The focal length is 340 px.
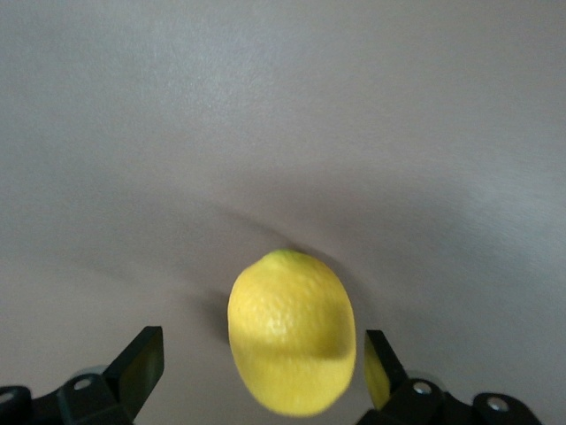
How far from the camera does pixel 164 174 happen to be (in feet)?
0.617

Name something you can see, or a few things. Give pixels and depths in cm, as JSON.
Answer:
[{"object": "small oval bright yellow lemon", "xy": [292, 328], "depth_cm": 14.2}]

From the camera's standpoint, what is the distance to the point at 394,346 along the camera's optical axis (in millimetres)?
203

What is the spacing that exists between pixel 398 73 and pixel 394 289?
0.116 metres

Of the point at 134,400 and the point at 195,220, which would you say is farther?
the point at 195,220

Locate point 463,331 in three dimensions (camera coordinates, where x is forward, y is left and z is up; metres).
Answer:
(0.199, -0.104, -0.067)

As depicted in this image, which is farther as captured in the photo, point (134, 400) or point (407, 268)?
point (407, 268)

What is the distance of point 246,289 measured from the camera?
156mm

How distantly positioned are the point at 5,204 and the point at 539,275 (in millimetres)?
307

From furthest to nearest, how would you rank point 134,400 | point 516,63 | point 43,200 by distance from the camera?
point 43,200, point 516,63, point 134,400

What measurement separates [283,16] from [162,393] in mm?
231

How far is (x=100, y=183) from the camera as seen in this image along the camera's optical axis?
0.627 feet

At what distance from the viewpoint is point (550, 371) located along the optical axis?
0.660 ft

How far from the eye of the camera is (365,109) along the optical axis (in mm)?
176

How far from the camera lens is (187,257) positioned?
0.197 m

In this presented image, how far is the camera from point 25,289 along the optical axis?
0.207 meters

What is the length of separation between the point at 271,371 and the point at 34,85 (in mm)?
190

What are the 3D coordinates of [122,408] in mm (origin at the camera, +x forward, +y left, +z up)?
(93, 45, -52)
